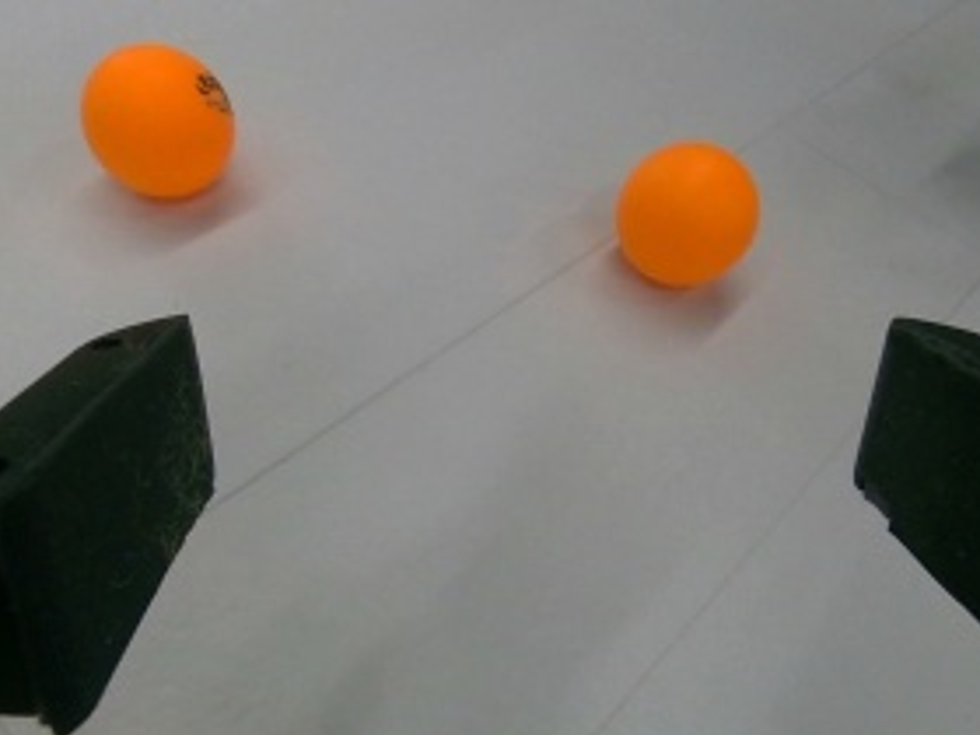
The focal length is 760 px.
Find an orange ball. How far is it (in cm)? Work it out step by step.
Pixel: (155, 110)
Edges: (108, 171), (209, 70)
Size in the image = √((209 − 108)² + (171 − 70)²) = 143 px
Physical size ≈ 3.9 cm
Depth = focal length × physical size ÷ size in the image = 760 × 3.9 ÷ 143 = 20.7 cm
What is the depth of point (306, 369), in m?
0.195
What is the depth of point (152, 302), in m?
0.201
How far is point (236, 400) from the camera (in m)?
0.187
